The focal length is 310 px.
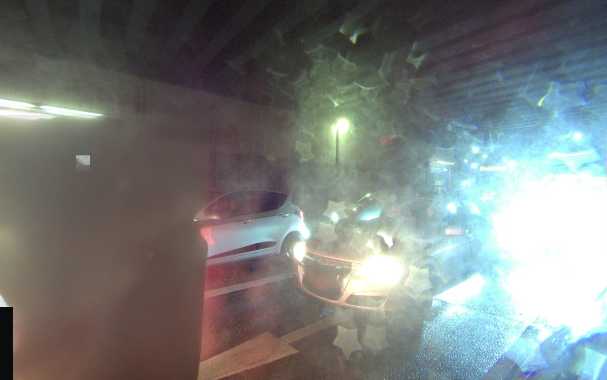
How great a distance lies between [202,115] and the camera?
38.1ft

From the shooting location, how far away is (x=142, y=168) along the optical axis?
10.3m

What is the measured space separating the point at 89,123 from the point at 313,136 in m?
9.33

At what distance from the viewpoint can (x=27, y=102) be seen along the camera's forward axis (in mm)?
7789

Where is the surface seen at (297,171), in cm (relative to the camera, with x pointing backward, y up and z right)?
(-1481, 68, -9)

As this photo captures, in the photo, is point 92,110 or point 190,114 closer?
point 92,110

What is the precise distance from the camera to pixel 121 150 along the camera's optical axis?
9.79 m

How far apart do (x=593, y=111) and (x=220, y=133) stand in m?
18.1

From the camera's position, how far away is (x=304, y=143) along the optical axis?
49.4ft

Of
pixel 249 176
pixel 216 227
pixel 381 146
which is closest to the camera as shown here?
pixel 216 227

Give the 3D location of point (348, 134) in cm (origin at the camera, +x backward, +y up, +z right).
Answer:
(-1726, 273, 270)

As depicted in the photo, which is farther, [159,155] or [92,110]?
[159,155]

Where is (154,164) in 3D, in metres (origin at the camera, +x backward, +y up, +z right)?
(-10.49, 0.69, -4.85)

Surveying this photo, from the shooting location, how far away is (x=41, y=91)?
850 centimetres

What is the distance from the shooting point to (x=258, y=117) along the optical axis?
522 inches

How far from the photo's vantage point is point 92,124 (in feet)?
30.2

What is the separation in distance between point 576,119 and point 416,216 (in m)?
18.7

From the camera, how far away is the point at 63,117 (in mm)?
8765

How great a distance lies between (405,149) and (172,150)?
51.4ft

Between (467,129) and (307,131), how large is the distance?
12.4 m

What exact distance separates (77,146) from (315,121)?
989cm

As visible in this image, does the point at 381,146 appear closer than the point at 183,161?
No

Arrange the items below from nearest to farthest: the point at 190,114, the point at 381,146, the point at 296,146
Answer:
the point at 190,114 → the point at 296,146 → the point at 381,146
